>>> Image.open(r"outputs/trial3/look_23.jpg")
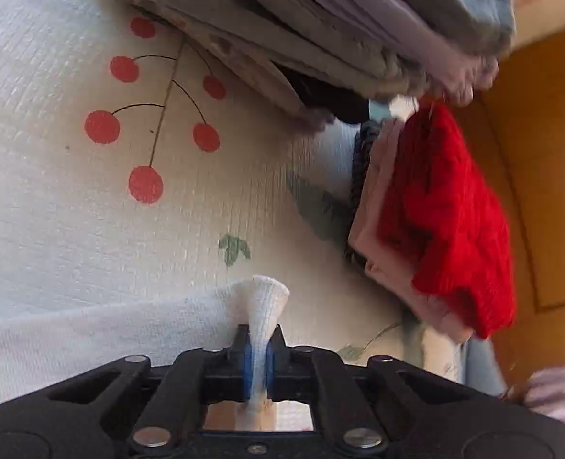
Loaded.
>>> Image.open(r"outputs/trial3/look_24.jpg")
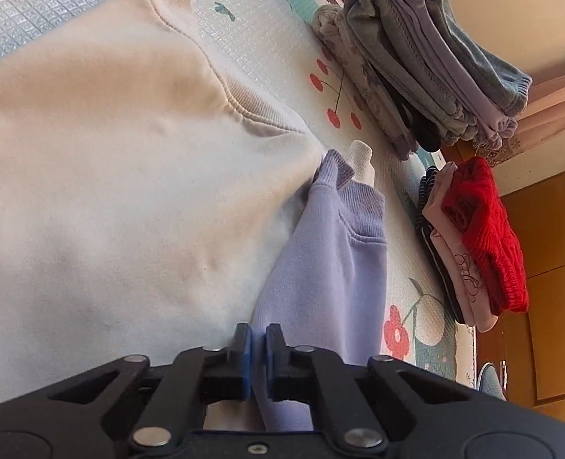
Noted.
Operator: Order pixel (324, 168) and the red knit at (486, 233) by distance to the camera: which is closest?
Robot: pixel (324, 168)
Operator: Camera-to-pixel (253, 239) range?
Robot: roughly 7.3 inches
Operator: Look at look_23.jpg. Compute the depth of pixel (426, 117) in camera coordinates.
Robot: roughly 13.2 inches
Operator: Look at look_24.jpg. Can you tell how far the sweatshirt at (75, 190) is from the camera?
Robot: roughly 4.8 inches
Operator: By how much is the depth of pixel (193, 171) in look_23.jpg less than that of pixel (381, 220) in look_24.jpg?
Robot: 2.1 inches
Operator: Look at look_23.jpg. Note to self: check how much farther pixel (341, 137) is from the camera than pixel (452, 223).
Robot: roughly 6.7 inches
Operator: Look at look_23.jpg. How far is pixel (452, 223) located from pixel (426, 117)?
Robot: roughly 5.0 inches
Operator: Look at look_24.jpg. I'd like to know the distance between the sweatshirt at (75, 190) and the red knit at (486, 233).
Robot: roughly 16.7 inches
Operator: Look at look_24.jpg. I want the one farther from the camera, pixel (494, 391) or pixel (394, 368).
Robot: pixel (494, 391)
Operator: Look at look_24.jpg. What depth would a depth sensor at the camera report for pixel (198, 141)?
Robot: roughly 7.4 inches
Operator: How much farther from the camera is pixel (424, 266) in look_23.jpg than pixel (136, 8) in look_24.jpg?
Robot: 5.5 inches
